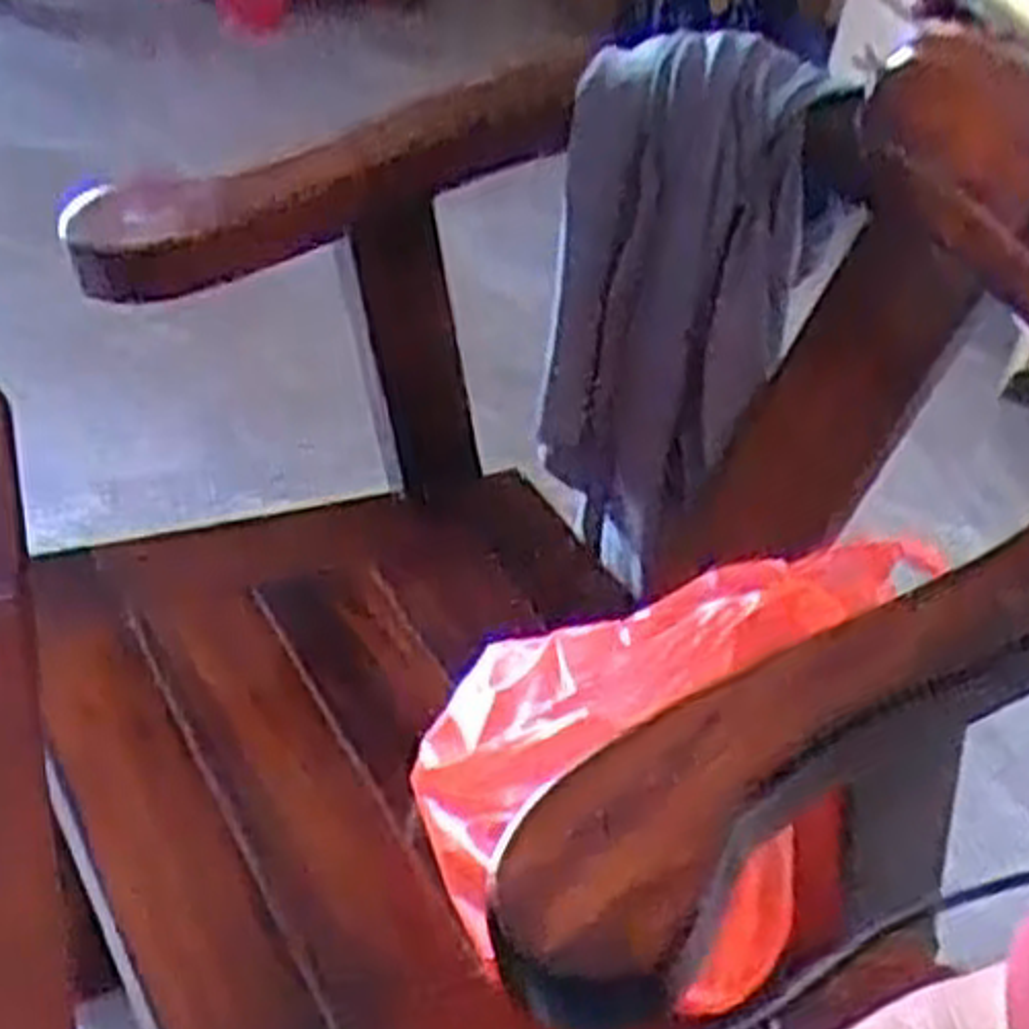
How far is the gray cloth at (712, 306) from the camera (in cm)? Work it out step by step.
Edge pixels: (695, 31), (638, 590)
Physical size ≈ 32.9 cm
Apparent size = sqrt((695 - 638)^2 + (590 - 31)^2) = 562 px
Focal length ≈ 1490 px
Distance from the camera = focal length * physical size / apparent size = 1490 * 32.9 / 562 = 87.2 cm
